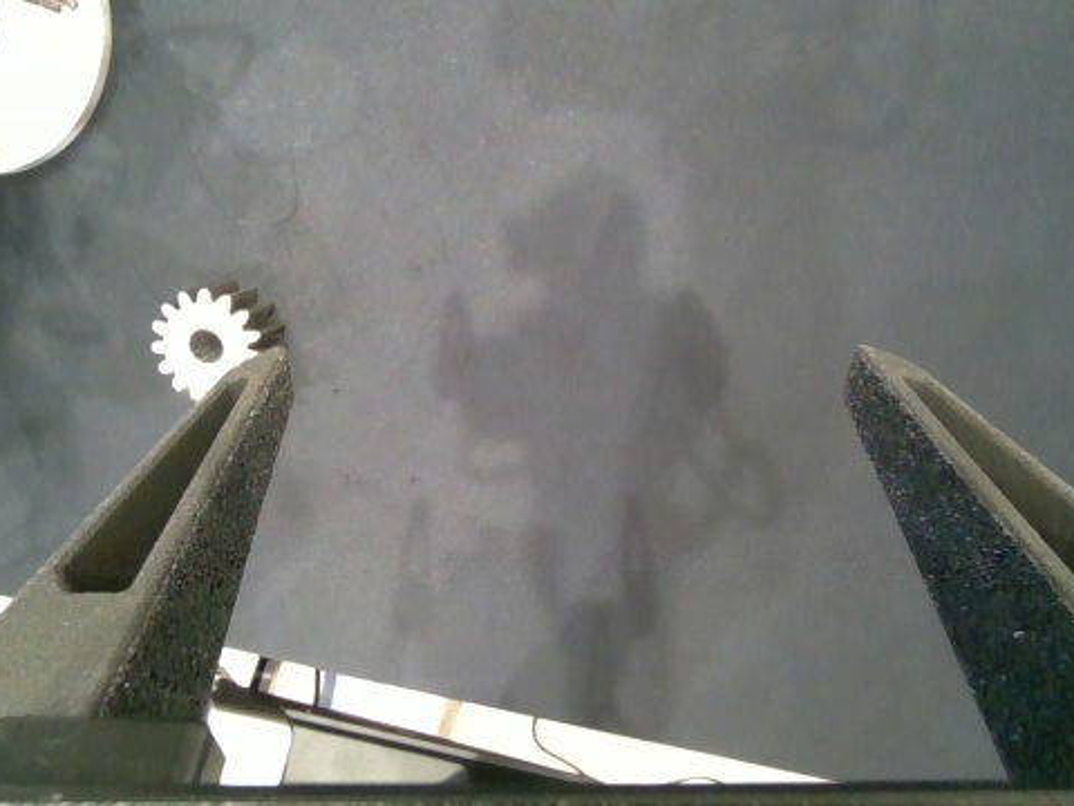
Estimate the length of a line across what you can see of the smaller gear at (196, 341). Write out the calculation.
Real size ~ 5.2 cm
Edge pixels: (160, 367), (257, 298)
Apparent size = sqrt((257 - 160)**2 + (367 - 298)**2) = 119 px
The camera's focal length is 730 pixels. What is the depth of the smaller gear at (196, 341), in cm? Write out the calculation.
Distance from the camera = focal length * real size / apparent size = 730 * 5.2 / 119 = 31.9 cm
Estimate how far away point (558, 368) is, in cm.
33.8
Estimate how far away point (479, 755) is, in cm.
45.7
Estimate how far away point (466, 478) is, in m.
0.357
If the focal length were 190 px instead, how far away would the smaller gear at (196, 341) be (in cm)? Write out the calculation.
Distance from the camera = focal length * real size / apparent size = 190 * 5.2 / 119 = 8.3 cm
